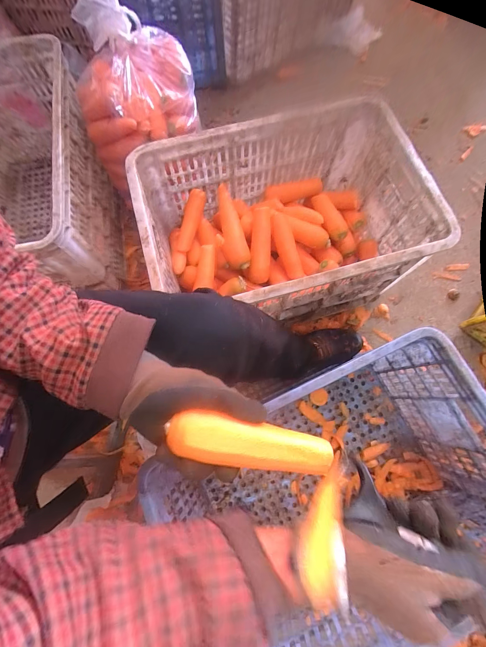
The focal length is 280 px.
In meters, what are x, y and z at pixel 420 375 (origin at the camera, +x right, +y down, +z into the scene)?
(0.328, 0.096, 0.508)

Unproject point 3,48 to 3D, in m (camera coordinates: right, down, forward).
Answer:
(-0.537, -0.618, 0.618)

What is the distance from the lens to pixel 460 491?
54.7cm

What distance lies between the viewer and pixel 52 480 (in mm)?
537

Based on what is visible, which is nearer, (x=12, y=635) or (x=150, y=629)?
(x=12, y=635)

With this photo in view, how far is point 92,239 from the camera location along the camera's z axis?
59.7cm

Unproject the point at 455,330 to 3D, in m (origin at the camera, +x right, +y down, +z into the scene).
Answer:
(0.542, 0.017, 0.704)

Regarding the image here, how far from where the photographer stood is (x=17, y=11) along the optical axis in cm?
80.4

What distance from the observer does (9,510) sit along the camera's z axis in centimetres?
25.9

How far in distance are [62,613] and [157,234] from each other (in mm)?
512

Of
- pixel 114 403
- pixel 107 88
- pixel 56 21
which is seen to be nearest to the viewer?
pixel 114 403

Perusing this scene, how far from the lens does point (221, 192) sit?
2.034 feet

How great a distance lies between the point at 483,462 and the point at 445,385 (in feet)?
0.461

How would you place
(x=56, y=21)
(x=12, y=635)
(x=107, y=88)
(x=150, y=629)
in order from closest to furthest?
1. (x=12, y=635)
2. (x=150, y=629)
3. (x=107, y=88)
4. (x=56, y=21)

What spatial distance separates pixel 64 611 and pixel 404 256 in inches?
21.91

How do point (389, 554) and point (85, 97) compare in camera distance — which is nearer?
point (389, 554)

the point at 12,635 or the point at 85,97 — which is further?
the point at 85,97

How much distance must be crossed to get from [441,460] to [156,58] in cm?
100.0

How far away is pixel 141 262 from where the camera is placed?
745mm

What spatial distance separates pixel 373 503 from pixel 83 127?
847mm

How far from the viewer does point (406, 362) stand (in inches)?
21.02

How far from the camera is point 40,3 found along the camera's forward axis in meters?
0.789

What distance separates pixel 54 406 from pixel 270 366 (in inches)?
24.87
